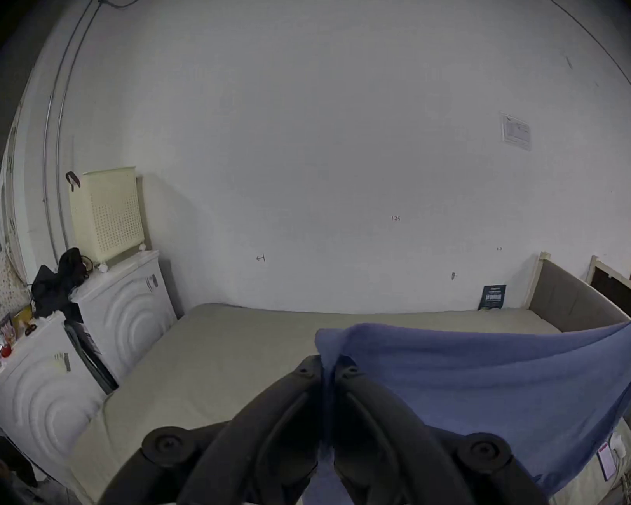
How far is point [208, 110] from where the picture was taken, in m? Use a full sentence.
The range from the camera to point [208, 110] is 0.873 metres.
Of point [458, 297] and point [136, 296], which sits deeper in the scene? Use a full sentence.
Of the pair point [458, 297] and point [136, 296], the one farther out is point [458, 297].
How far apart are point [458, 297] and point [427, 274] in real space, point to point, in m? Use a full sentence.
Taking depth into account, point [458, 297] and point [427, 274] are 0.249 metres apart.
